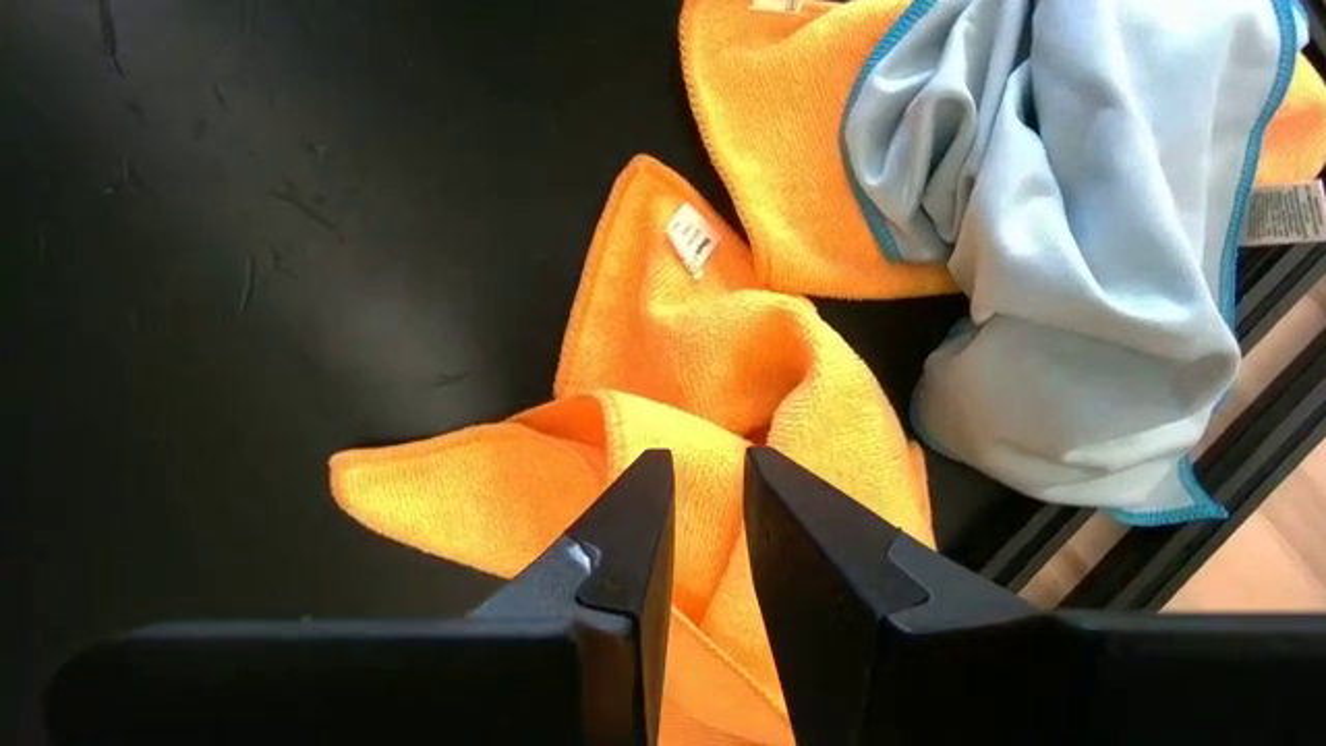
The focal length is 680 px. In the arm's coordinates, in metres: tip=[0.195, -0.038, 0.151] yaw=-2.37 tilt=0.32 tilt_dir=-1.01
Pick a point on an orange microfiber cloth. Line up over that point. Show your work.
Orange microfiber cloth: at (711, 369)
Spot straight below the gripper: (671, 411)
Offset right in the image ≈ 0.015 m
Offset up in the image ≈ 0.013 m
Image right, in the arm's axes = (cos(yaw), sin(yaw)) = (cos(-2.37), sin(-2.37)) = (-0.717, -0.697)
Image up, in the arm's axes = (-sin(yaw), cos(yaw)) = (0.697, -0.717)
Move = offset right × image right + offset up × image up = 0.015 × (-0.717, -0.697) + 0.013 × (0.697, -0.717) = (-0.002, -0.020) m
Goal = tip + move = (0.195, -0.038) + (-0.002, -0.020) = (0.193, -0.058) m
Distance to move = √((-0.002)² + (-0.020)²) = 0.02010 m
Already lined up (within 0.02 m)? 0.02010 ≥ 0.02, so no
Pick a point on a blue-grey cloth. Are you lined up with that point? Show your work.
Blue-grey cloth: at (1057, 121)
Spot straight below the gripper: (671, 411)
Offset right in the image ≈ 0.122 m
Offset up in the image ≈ 0.093 m
Image right, in the arm's axes = (cos(yaw), sin(yaw)) = (cos(-2.37), sin(-2.37)) = (-0.717, -0.697)
Image up, in the arm's axes = (-sin(yaw), cos(yaw)) = (0.697, -0.717)
Move = offset right × image right + offset up × image up = 0.122 × (-0.717, -0.697) + 0.093 × (0.697, -0.717) = (-0.023, -0.152) m
Goal = tip + move = (0.195, -0.038) + (-0.023, -0.152) = (0.172, -0.190) m
Distance to move = √((-0.023)² + (-0.152)²) = 0.154 m
Lined up (within 0.02 m)? 0.154 ≥ 0.02, so no
